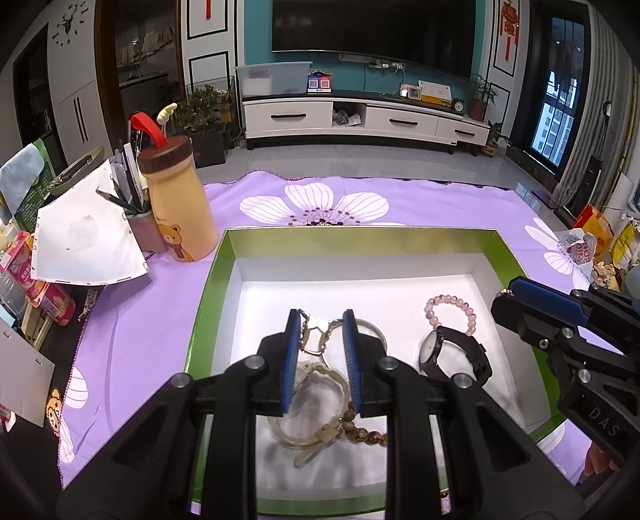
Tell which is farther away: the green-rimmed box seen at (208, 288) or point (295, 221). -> point (295, 221)
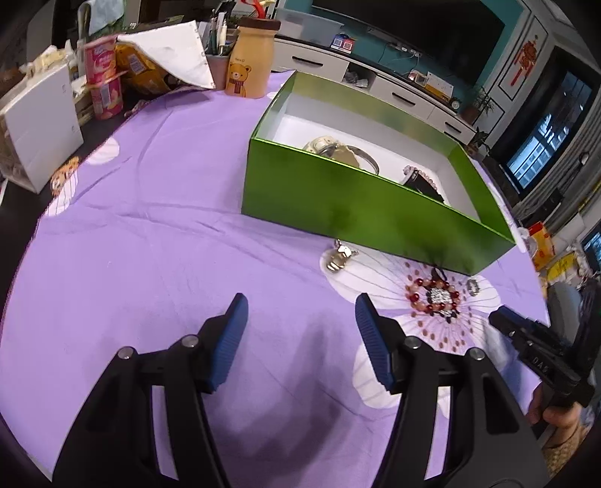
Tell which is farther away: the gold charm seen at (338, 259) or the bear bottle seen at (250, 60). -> the bear bottle
